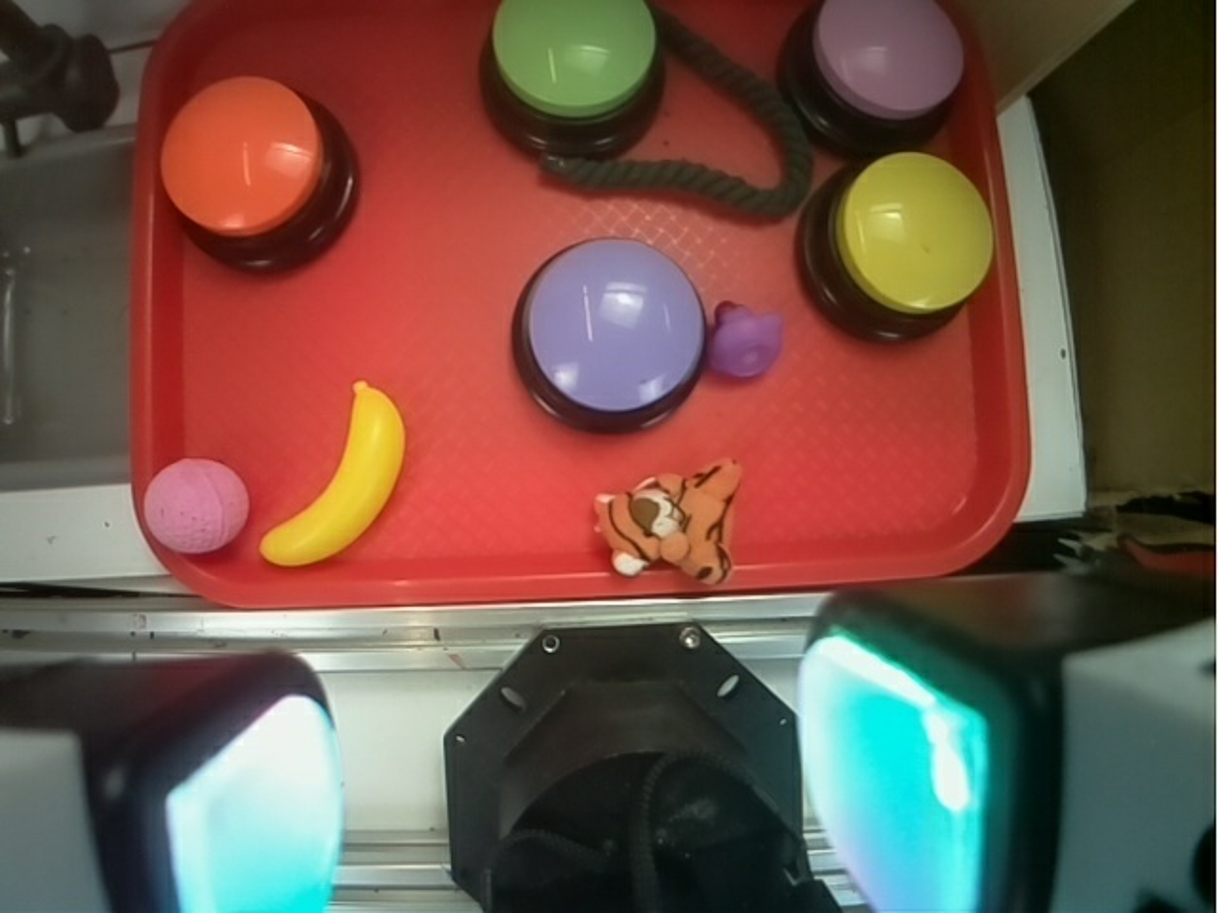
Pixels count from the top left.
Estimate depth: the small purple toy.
27.0 cm

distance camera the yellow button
26.9 cm

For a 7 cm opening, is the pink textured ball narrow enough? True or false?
true

